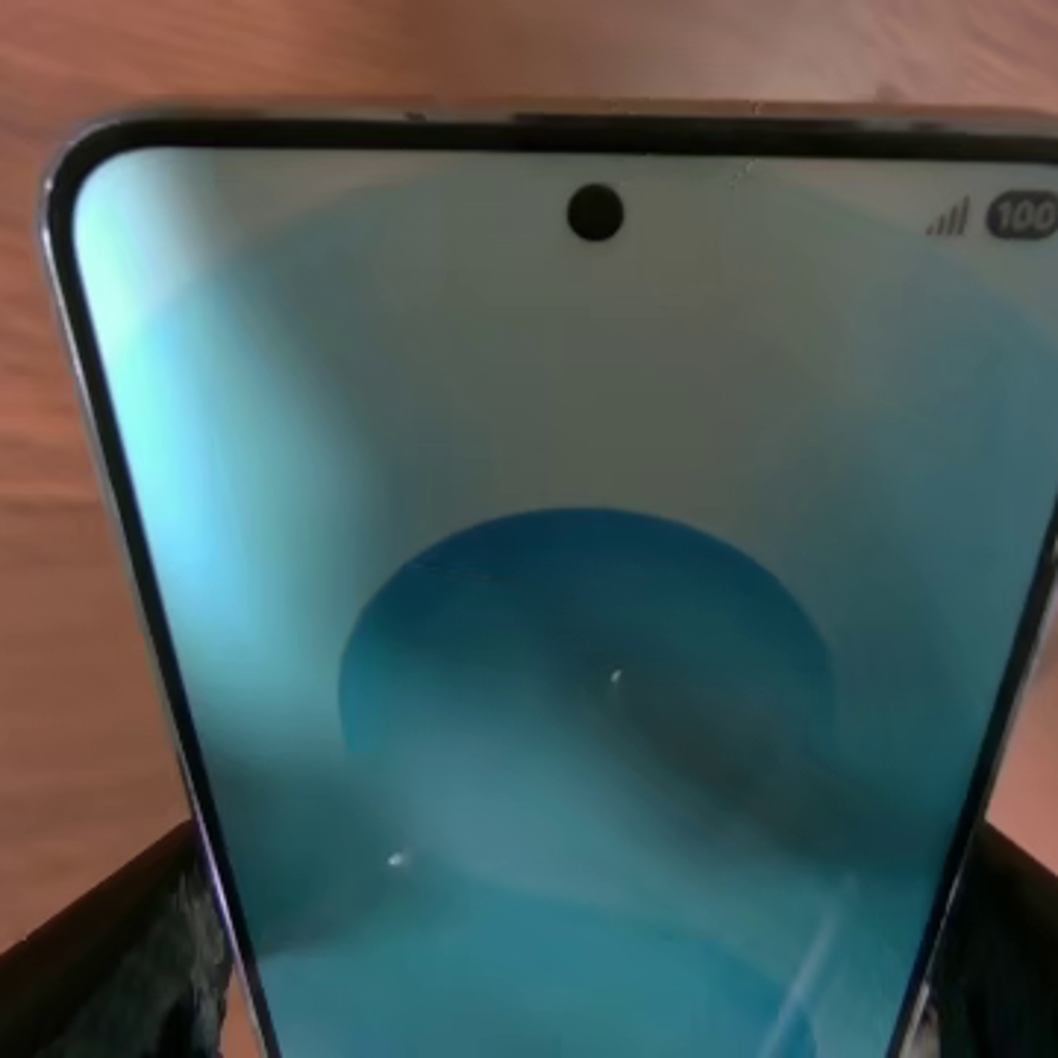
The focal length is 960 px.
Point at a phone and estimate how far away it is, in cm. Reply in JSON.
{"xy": [601, 407], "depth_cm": 6.4}
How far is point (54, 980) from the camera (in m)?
0.063
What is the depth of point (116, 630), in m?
0.164
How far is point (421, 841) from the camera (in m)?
0.083
